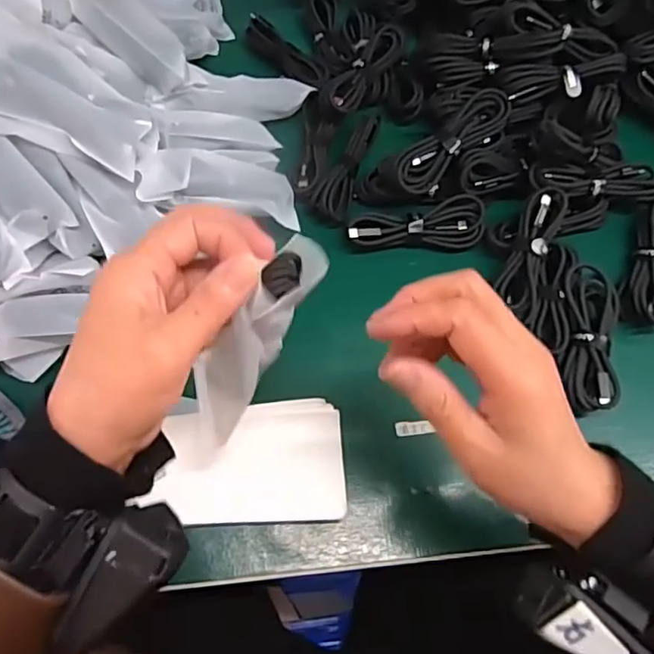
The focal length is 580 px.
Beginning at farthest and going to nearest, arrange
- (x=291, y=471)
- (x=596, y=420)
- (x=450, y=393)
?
(x=596, y=420), (x=291, y=471), (x=450, y=393)

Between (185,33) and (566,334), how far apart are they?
42.8cm

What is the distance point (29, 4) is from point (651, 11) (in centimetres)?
51.1

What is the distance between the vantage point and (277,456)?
0.404 metres

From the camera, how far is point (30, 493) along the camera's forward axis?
225 millimetres

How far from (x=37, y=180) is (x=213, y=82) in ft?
0.574

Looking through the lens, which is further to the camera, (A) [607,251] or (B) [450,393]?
(A) [607,251]

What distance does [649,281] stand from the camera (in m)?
0.470

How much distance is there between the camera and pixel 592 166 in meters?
0.495

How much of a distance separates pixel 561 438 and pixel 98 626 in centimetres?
21.7

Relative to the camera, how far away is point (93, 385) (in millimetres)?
222

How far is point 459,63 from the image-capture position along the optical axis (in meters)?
0.514

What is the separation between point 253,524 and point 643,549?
0.222 metres

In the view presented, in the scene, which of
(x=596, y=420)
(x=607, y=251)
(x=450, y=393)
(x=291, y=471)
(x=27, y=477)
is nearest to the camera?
(x=27, y=477)

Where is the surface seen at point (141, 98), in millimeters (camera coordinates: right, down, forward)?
(-156, -193, 465)

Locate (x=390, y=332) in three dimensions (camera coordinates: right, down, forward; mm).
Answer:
(29, 2, 279)

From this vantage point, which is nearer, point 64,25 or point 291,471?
point 291,471

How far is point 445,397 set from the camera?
27.6cm

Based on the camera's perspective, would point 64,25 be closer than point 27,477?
No

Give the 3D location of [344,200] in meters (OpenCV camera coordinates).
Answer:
(0.013, -0.109, 0.494)

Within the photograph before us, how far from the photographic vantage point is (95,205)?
1.310 feet

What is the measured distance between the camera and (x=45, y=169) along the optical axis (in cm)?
39.3
